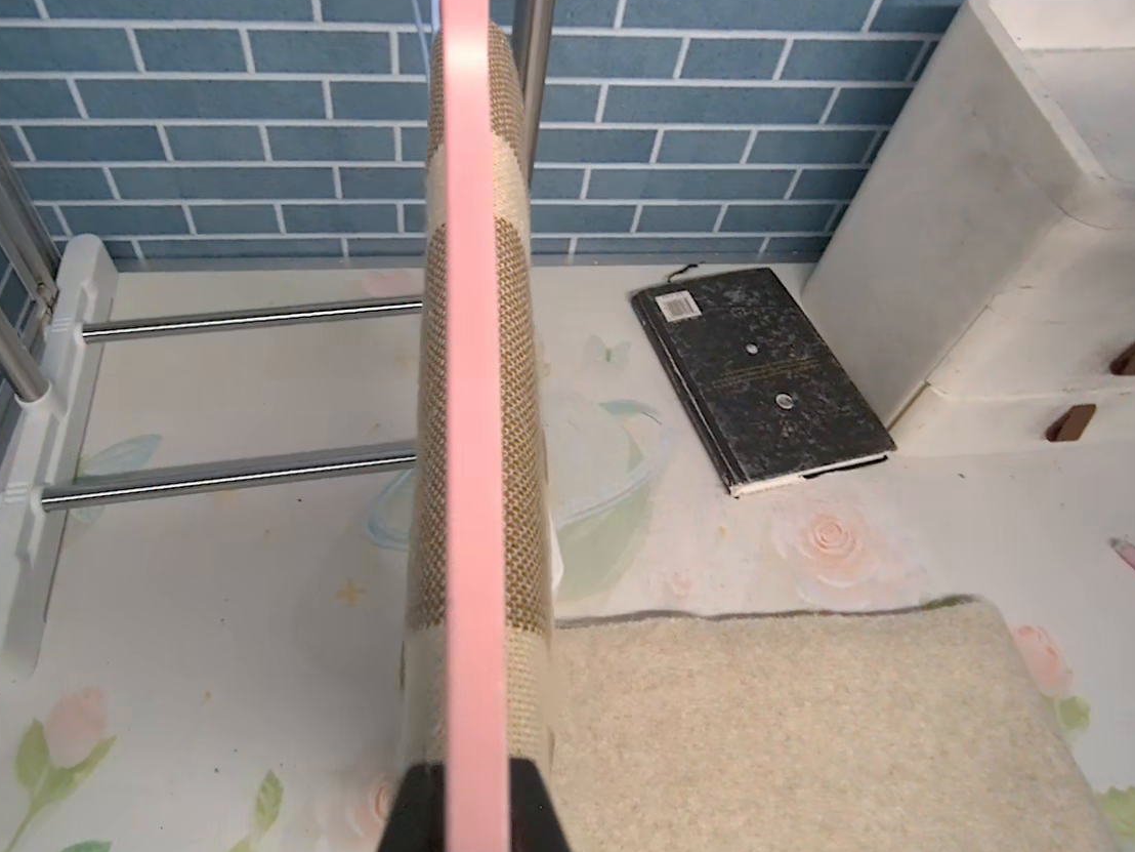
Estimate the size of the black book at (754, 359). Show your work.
True size ~ 20.8 cm
Edges: (711, 276), (814, 474)
Apparent size = sqrt((814 - 711)**2 + (474 - 276)**2) = 223 px
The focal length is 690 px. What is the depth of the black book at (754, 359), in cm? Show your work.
Depth = focal length * true size / apparent size = 690 * 20.8 / 223 = 64.4 cm
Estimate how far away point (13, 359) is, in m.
0.50
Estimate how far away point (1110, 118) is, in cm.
48.3
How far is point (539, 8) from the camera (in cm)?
37.3
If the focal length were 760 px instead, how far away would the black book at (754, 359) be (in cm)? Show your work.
Depth = focal length * true size / apparent size = 760 * 20.8 / 223 = 70.9 cm
